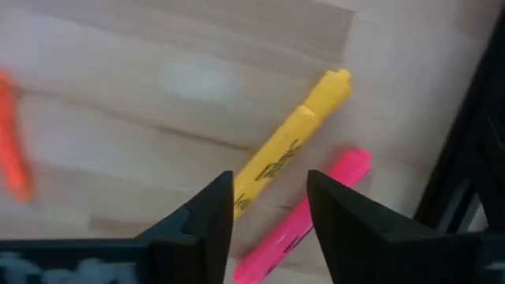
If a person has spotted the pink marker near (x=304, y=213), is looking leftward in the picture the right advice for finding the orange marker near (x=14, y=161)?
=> yes
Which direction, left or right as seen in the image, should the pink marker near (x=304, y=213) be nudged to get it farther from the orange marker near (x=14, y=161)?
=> right
